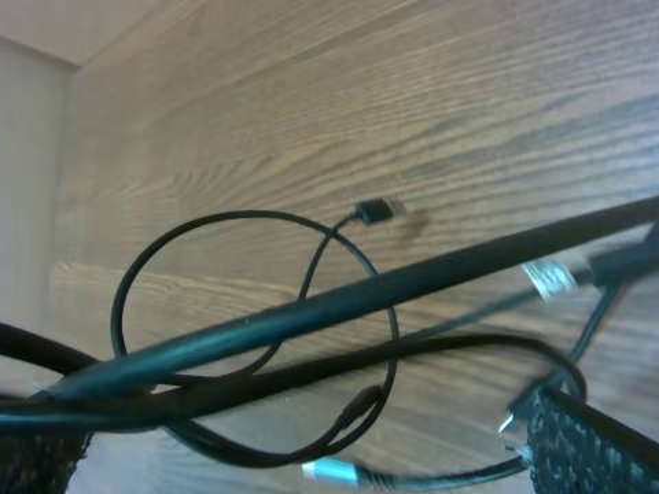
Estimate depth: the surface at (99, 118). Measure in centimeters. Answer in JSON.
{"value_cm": 74.3}
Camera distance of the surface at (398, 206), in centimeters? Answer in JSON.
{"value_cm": 31.6}
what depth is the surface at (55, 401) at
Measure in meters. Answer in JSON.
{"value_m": 0.081}
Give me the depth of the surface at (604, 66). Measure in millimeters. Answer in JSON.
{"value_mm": 236}
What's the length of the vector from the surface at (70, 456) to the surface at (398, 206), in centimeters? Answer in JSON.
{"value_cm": 26.1}
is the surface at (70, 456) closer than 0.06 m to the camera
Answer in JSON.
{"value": false}
